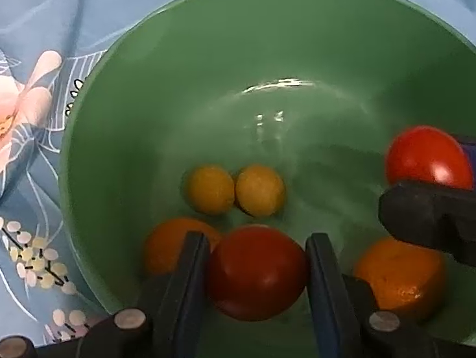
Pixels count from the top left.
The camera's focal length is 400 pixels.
### Would you say the red tomato at (259, 269) is wider than 40 millimetres? (Y/N)
N

### The spot occupied by the green bowl at (298, 76) is where the red tomato at (259, 269) needs to end up; what move in the camera's left/right, up/down and forward/back directions gets it there?
Right by 24 millimetres, up by 76 millimetres, forward by 143 millimetres

